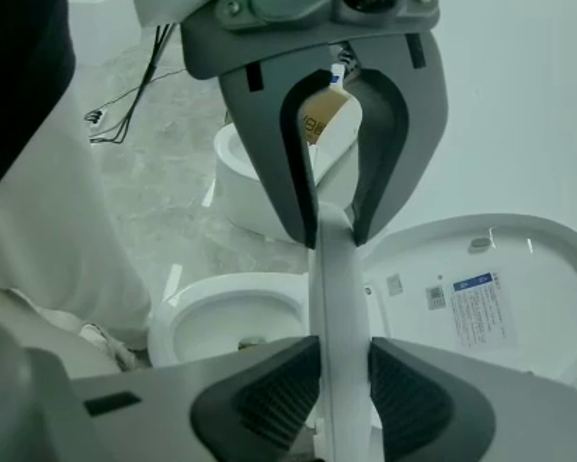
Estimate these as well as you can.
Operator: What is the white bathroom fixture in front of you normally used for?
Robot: Using the bathroom.
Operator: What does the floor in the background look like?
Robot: It is a pale grey, slightly mottled floor.
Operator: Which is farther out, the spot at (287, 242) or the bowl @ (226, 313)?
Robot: The spot at (287, 242) is more distant.
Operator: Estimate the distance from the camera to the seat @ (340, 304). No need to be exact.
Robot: I'd estimate 112 millimeters.
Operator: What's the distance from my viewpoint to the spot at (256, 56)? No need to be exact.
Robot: About 72 millimeters from the camera.
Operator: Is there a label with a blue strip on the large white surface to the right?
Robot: Yes, there is.
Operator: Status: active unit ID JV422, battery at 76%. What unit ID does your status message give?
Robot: The unit ID is JV422.
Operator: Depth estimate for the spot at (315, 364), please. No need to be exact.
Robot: 98 millimeters.
